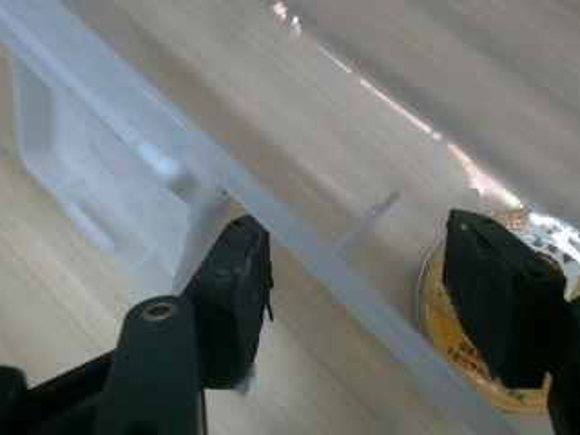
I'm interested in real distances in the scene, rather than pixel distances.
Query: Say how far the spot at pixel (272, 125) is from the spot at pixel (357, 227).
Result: approx. 6.0cm
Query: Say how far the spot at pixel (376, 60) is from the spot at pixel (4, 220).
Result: approx. 18.0cm
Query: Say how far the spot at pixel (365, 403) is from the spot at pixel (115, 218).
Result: approx. 12.9cm
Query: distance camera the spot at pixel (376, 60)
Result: approx. 18.2cm
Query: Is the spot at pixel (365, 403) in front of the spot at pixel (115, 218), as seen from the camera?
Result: yes
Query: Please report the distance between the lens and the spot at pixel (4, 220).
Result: approx. 18.1cm
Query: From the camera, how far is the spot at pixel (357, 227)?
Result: approx. 16.6cm
